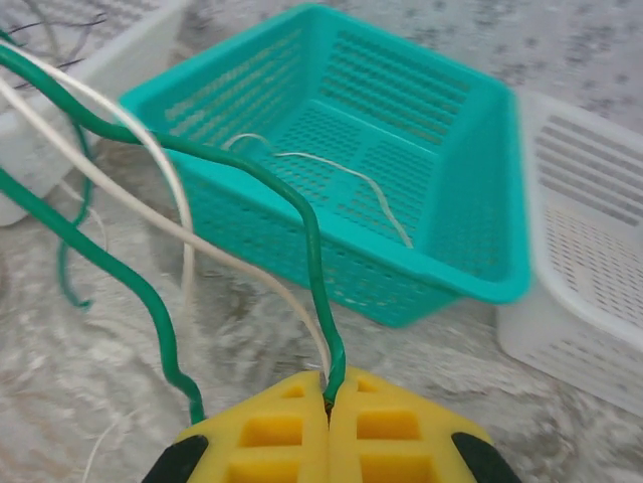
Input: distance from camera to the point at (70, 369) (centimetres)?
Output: Maybe 22.1 centimetres.
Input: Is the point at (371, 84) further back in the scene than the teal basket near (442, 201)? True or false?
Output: true
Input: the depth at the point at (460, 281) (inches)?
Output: 8.0 inches or so.
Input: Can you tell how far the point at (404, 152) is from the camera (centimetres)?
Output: Estimated at 48.3 centimetres.
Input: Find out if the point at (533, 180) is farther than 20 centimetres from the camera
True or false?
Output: true
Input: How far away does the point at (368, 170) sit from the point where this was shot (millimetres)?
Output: It's 433 millimetres away.
